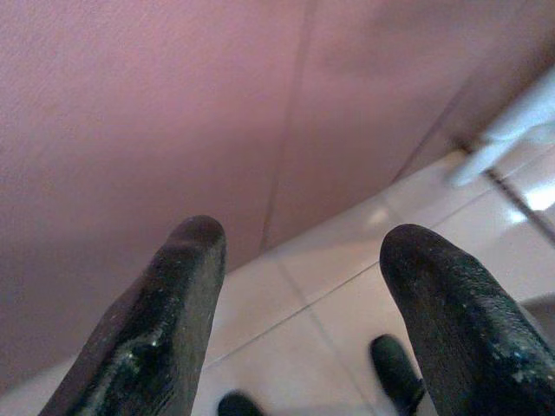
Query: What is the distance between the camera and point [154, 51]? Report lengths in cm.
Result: About 21.2 centimeters from the camera.
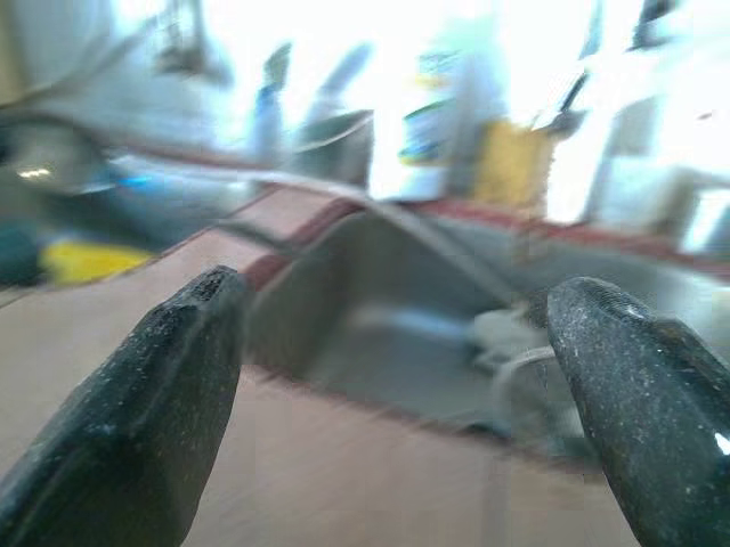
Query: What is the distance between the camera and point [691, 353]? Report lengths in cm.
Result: About 6.7 centimeters from the camera.
